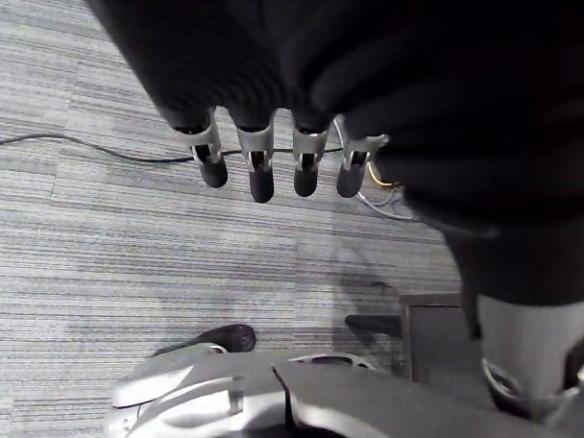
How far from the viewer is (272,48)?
0.212 feet

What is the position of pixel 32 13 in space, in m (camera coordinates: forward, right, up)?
(0.545, -0.479, 0.378)

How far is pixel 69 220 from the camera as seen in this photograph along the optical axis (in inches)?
19.75

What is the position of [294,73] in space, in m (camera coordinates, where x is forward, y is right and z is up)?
(0.065, 0.001, 0.032)

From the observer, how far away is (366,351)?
0.609 meters

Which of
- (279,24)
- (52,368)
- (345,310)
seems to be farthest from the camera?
(345,310)

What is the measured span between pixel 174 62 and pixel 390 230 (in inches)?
26.60

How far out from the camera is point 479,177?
5.6 centimetres

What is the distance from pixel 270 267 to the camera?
587 mm

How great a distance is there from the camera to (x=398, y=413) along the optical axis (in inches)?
2.94

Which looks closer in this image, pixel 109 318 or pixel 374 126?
pixel 374 126

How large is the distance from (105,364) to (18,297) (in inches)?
6.75

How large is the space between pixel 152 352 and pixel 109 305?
108mm

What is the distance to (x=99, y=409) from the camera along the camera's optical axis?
46.3 cm

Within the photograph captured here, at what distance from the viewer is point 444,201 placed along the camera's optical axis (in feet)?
0.208

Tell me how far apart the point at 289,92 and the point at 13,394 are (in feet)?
2.072

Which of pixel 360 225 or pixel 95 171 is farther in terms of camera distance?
pixel 360 225

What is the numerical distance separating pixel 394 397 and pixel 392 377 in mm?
13

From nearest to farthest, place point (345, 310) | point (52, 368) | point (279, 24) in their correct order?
point (279, 24) < point (52, 368) < point (345, 310)

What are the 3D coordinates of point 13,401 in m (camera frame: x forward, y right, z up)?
(0.433, -0.427, -0.281)

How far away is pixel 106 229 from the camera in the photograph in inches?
20.30

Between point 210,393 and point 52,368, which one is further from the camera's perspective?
point 52,368

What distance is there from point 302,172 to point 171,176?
46.1cm
